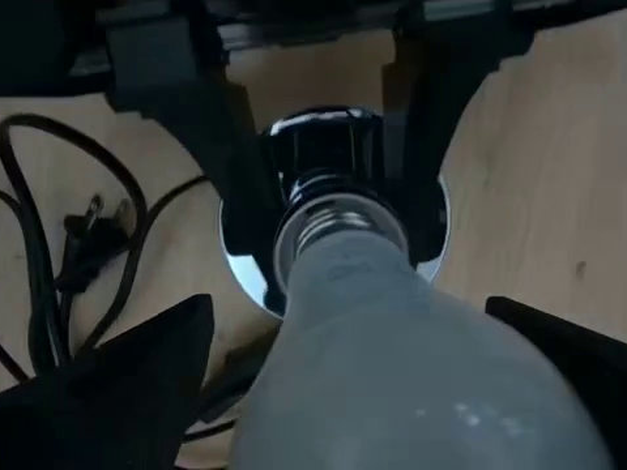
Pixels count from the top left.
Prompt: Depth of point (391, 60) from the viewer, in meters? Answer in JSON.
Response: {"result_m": 0.186}

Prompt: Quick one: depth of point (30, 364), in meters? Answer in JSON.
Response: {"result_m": 0.209}

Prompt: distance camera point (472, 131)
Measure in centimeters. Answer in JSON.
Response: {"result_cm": 19.1}

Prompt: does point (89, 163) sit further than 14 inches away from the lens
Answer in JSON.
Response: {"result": false}

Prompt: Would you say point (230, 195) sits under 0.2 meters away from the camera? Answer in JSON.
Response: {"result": true}

